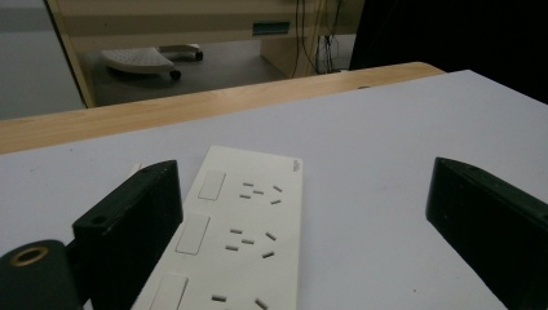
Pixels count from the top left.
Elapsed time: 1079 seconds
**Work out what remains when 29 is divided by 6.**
5

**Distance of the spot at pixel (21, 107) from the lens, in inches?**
43.7

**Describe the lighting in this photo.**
Dim, with soft shadows

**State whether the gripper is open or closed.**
The gripper is open, with a wide gap between its two black fingers.

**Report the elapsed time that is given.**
1079 seconds

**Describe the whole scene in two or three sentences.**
A white panel with sockets and switches lies on a light grey tabletop with a wooden edge, between two black gripper fingers. Behind the table are another piece of wooden furniture, some dangling cables and a pale base on casters on the floor.

